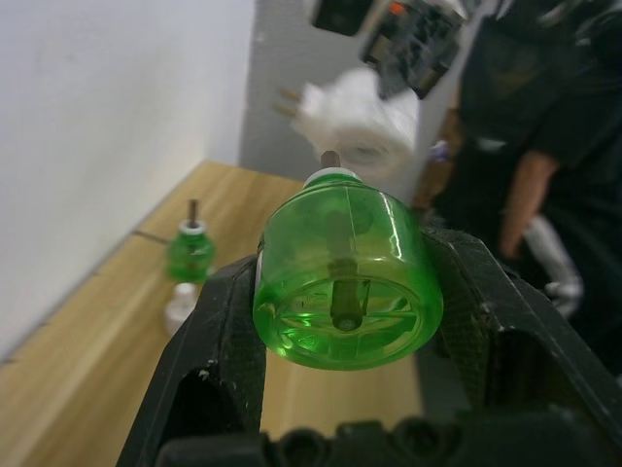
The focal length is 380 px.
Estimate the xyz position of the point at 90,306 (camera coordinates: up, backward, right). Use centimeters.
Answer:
(-6.3, -32.0, -18.9)

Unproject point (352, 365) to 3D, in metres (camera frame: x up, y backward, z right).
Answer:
(-0.034, -0.097, 0.010)

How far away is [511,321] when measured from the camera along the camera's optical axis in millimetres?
61

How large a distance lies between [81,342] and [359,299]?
29.4 centimetres

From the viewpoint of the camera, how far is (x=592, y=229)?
0.856 m

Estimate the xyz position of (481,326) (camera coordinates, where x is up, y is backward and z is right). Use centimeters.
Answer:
(-1.6, -6.3, 2.8)

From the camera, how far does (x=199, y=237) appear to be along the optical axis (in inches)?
14.08

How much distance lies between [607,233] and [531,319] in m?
1.014

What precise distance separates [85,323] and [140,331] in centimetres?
4.3

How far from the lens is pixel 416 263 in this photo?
7.7 centimetres

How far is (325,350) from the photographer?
9.2 centimetres

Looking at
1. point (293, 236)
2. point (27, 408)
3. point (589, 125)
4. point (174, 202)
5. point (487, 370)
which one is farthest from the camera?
point (589, 125)

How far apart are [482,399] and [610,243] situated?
3.342 feet

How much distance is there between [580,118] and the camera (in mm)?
810

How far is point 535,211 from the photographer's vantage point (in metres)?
0.891

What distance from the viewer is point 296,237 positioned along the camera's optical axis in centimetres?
8.4

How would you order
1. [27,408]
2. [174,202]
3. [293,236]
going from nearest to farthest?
1. [293,236]
2. [27,408]
3. [174,202]

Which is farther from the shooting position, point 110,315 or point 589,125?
point 589,125

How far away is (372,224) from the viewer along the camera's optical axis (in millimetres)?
83

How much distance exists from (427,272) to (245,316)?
3.9 centimetres

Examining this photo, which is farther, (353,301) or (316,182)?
(316,182)
